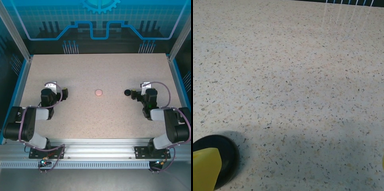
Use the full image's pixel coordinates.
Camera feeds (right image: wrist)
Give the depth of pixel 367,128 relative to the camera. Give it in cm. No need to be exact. Approximately 18 cm
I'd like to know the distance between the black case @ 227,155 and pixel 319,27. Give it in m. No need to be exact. Approximately 0.28 m
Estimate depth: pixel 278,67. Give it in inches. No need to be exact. Approximately 10 in
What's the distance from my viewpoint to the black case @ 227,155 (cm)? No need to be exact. Approximately 15 cm
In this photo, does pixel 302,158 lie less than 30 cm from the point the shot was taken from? Yes
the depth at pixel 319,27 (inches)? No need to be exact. Approximately 13 in
